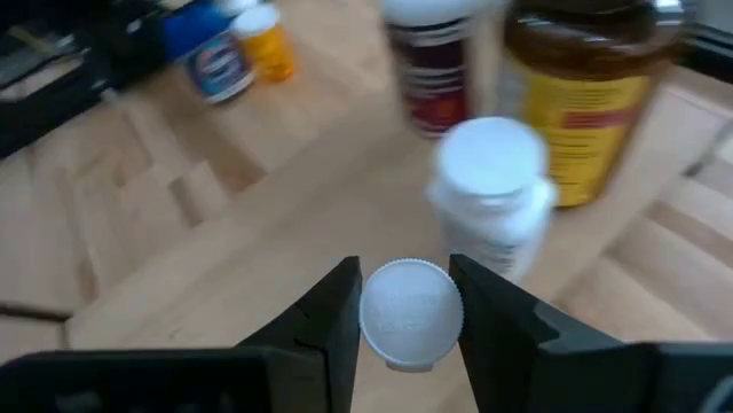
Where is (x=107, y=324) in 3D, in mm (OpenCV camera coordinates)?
(-171, 75, 235)

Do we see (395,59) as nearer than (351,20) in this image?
Yes

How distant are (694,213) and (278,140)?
32.5 centimetres

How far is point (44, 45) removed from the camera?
57.7cm

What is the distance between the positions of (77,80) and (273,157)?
1.104 feet

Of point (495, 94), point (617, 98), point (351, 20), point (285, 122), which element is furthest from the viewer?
point (351, 20)

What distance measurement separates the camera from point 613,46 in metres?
0.126

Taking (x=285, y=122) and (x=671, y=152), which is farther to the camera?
(x=285, y=122)

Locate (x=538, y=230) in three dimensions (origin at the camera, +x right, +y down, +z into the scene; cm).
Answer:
(6.8, 0.9, 15.1)

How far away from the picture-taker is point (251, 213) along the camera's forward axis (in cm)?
25.8

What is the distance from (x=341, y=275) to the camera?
8.9cm

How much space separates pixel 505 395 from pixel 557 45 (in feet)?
0.399

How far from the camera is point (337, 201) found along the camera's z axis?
0.813 ft

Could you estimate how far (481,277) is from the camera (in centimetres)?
8.8

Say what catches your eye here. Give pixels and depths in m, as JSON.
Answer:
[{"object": "small white bottle", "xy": [490, 188], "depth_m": 0.137}]

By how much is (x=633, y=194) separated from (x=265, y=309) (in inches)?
8.60

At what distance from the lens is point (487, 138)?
0.146 m

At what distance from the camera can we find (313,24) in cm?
45.2
